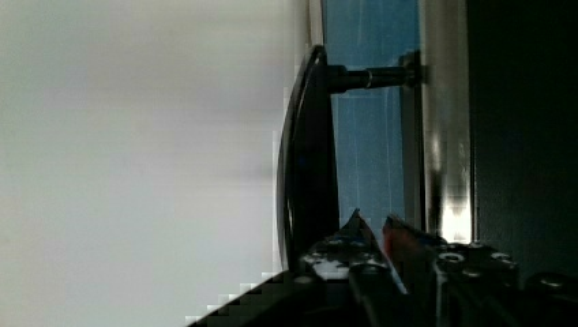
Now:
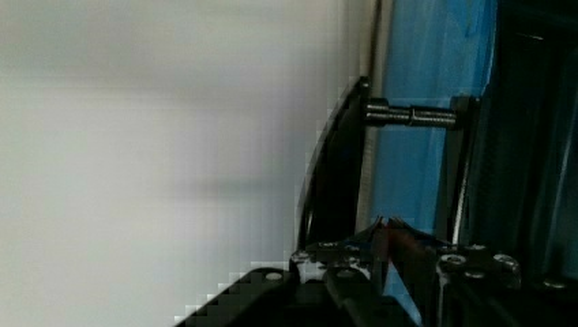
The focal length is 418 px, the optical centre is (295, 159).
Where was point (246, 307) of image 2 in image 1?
on the gripper
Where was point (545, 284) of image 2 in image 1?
on the gripper
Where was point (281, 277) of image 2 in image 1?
on the gripper
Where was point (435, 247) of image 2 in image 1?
on the gripper
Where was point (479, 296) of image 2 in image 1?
on the gripper
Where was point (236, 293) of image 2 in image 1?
on the gripper
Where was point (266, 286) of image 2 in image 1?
on the gripper
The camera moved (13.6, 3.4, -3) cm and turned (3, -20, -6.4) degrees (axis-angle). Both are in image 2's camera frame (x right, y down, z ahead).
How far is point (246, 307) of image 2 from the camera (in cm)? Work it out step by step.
In image 1: it moves with the camera, so can't triangulate
Depth by eye: about 9.2 cm
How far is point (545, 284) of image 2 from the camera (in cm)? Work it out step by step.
In image 1: it moves with the camera, so can't triangulate
Depth by eye: about 11.0 cm
